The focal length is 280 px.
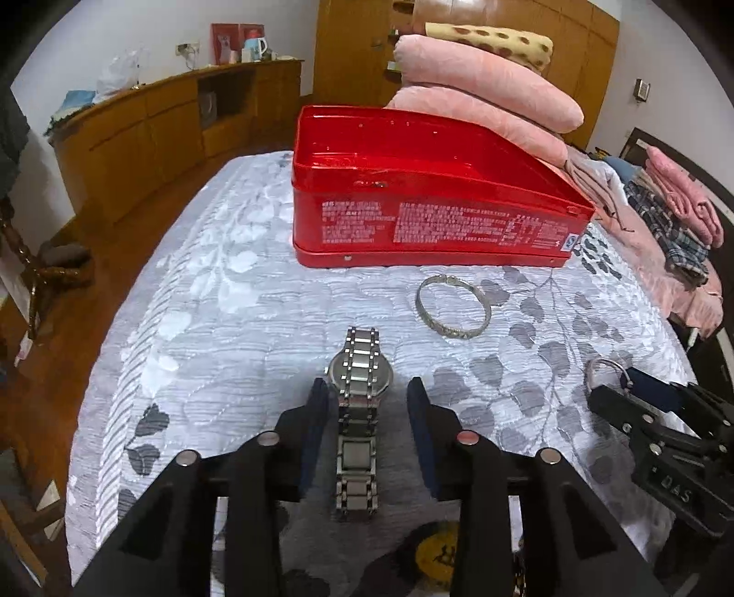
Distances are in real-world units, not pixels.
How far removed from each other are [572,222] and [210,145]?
6.110 ft

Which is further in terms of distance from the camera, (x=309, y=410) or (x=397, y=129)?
(x=397, y=129)

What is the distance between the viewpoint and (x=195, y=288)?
155 millimetres

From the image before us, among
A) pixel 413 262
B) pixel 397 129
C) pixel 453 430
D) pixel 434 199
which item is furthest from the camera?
pixel 397 129

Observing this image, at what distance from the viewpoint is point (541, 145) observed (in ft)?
2.214

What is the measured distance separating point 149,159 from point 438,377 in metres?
1.590

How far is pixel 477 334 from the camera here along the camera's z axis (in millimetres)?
156

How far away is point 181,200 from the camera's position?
107.3 cm

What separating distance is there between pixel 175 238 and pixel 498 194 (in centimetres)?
24.2

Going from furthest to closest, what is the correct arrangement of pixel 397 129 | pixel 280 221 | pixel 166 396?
1. pixel 397 129
2. pixel 280 221
3. pixel 166 396

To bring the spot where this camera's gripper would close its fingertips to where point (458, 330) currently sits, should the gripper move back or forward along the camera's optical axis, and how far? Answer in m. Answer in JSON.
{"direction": "forward", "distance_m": 0.025}

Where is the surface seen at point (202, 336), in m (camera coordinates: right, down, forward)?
(-0.090, 0.013, 0.135)

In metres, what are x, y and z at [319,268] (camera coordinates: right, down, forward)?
(-0.031, -0.028, 0.178)

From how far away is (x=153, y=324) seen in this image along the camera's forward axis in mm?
134

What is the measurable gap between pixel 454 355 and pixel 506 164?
281 mm

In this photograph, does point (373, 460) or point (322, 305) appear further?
point (322, 305)

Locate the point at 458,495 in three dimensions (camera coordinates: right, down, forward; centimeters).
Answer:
(2.6, 5.1, 6.4)

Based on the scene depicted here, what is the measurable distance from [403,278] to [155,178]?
155.6 centimetres

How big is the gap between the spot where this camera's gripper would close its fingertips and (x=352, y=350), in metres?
0.018

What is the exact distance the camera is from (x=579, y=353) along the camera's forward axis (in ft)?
0.514

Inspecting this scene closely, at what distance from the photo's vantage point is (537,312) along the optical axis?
17.7 cm

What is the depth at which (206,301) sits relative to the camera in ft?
0.494

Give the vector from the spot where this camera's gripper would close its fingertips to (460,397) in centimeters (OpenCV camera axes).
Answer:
(4.7, 0.8, 0.1)

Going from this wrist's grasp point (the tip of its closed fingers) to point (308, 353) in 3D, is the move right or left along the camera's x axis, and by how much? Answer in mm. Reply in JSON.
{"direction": "left", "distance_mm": 29}

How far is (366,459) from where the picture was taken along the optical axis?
3.96 inches

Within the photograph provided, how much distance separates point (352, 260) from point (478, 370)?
0.330ft

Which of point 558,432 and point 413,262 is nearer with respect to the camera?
point 558,432
